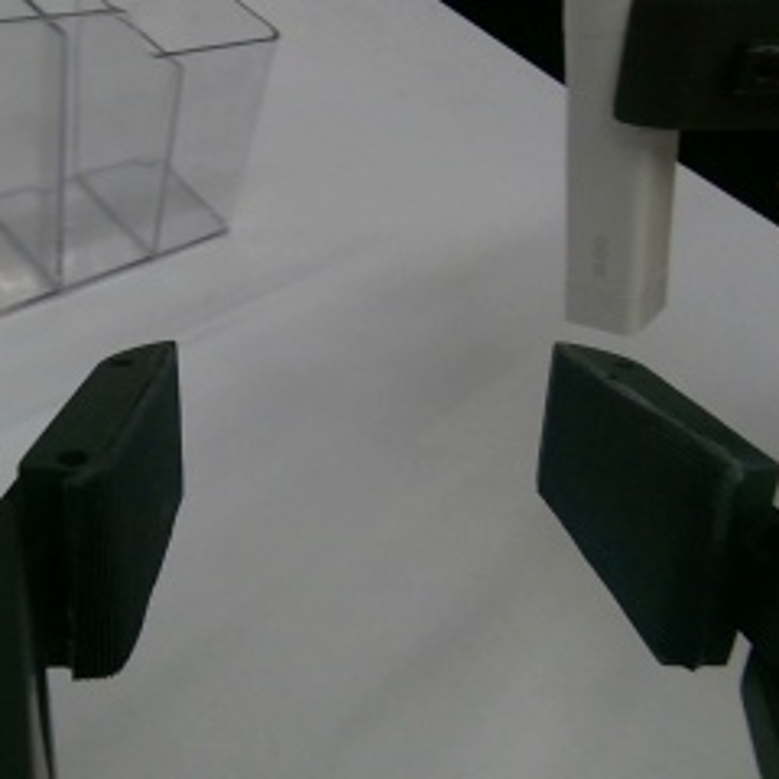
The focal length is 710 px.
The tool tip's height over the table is 108 mm.
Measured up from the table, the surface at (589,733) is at 0 mm.
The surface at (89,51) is 93 mm above the table.
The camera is 194 mm above the table.
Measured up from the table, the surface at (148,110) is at 70 mm.
